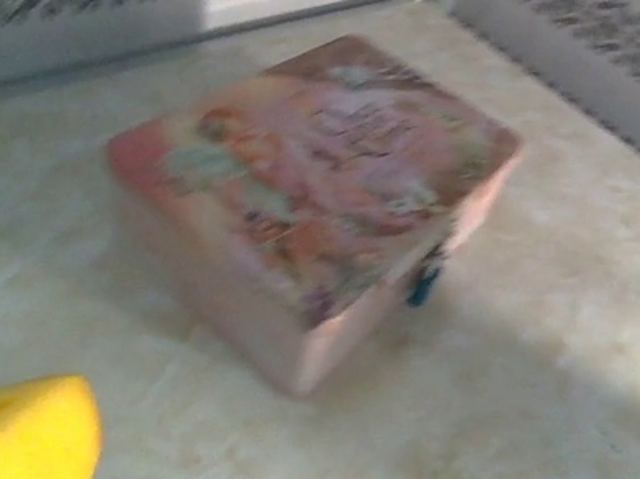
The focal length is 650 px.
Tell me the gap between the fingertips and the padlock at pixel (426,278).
34.6 centimeters
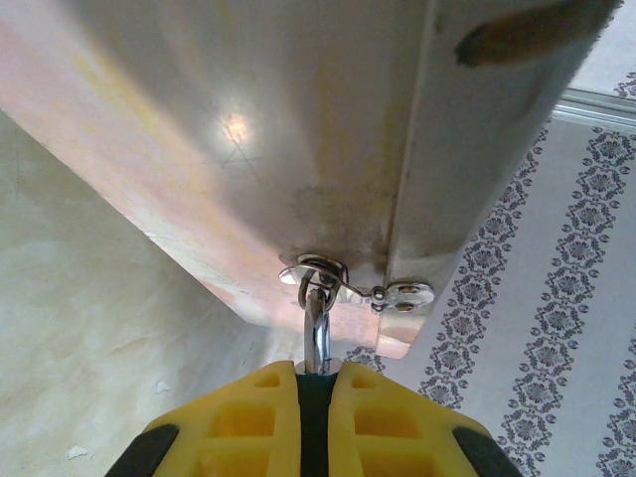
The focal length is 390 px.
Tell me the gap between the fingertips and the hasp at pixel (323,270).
2.8 centimeters
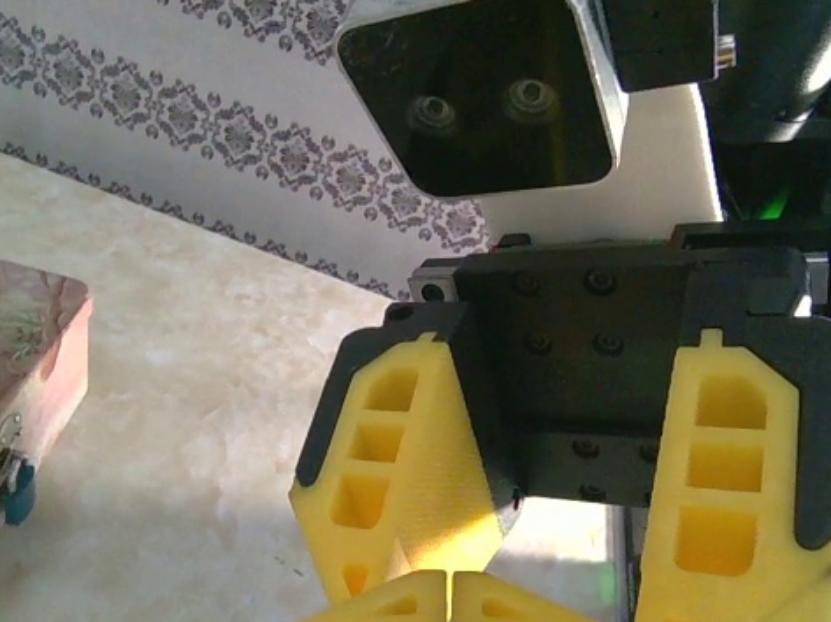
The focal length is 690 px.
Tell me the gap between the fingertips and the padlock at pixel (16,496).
36.6 centimeters
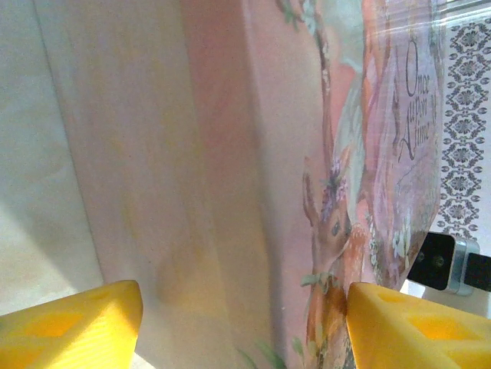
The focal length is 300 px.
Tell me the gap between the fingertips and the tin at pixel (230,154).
5.0 centimeters
